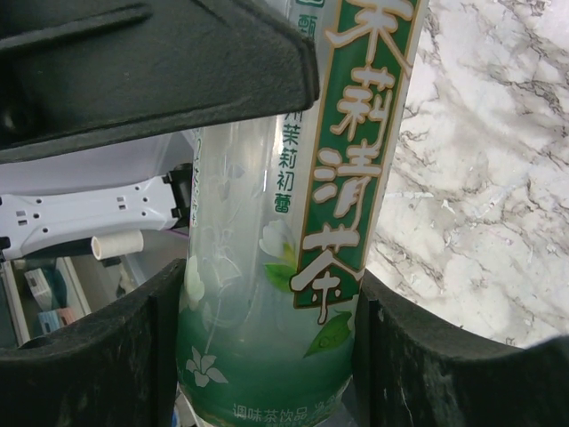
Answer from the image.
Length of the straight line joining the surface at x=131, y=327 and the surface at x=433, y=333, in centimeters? The distance from the surface at x=131, y=327 to the surface at x=433, y=333 is 6.4 centimeters.
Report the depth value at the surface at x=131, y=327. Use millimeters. The surface at x=131, y=327 is at a depth of 83 millimeters.
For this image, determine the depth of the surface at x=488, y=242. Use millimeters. The depth of the surface at x=488, y=242 is 373 millimeters.
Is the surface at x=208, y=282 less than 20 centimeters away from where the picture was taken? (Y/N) Y
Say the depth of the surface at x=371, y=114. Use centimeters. The depth of the surface at x=371, y=114 is 9.0 centimeters.
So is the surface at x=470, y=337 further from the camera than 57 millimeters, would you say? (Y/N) Y
